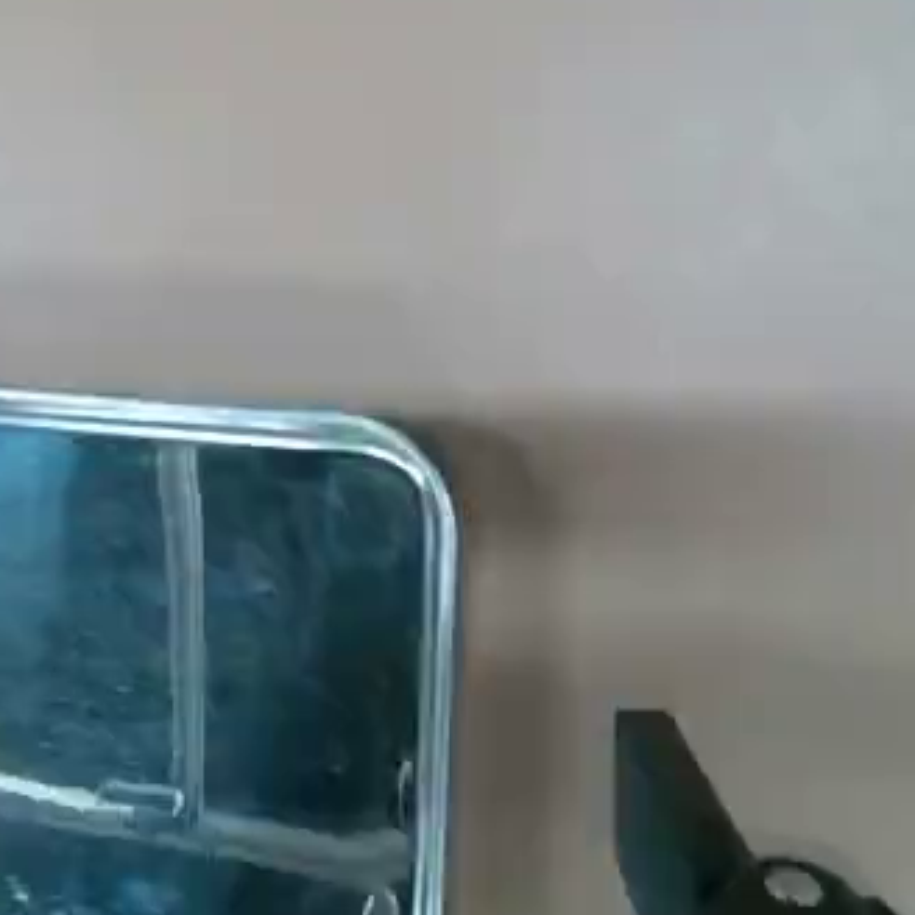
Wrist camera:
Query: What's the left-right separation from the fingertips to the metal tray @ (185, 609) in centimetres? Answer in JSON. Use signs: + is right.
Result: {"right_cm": -4.1}
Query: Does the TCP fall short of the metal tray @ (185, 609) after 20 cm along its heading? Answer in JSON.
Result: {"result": false}
